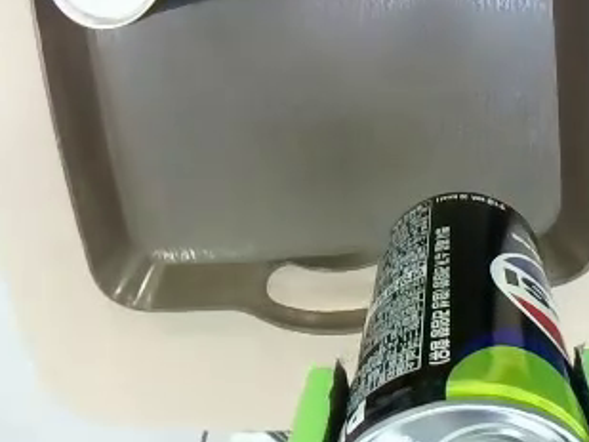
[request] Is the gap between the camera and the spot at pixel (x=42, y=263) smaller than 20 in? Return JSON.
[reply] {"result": true}
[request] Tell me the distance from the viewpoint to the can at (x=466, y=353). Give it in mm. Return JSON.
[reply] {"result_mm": 127}
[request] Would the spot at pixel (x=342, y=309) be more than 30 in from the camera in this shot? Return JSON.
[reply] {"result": false}
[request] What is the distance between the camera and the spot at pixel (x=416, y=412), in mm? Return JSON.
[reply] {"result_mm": 115}
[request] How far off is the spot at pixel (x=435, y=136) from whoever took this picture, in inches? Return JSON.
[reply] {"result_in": 13.9}
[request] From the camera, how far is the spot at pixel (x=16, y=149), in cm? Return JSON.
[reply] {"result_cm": 41.0}
